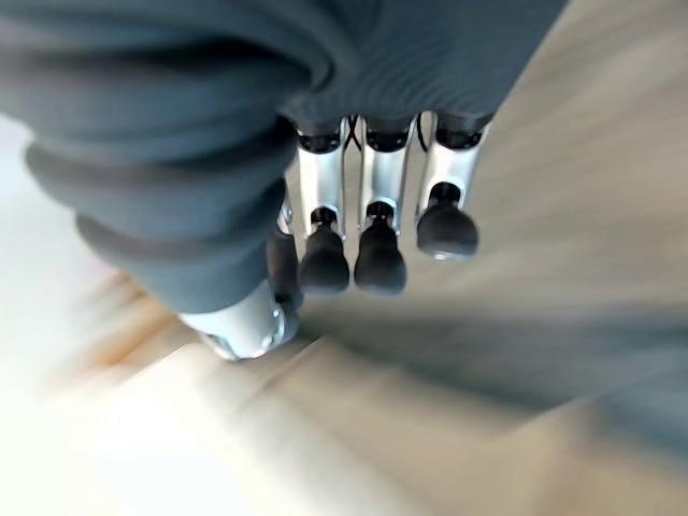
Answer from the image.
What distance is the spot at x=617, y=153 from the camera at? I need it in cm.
about 43.9 cm

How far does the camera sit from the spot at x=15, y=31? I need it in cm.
about 8.1 cm

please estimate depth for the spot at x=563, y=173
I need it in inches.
about 18.9 in

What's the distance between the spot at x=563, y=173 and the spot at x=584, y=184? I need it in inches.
about 1.2 in

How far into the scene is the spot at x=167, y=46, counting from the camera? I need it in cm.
about 9.0 cm

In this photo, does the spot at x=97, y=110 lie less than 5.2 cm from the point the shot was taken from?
no

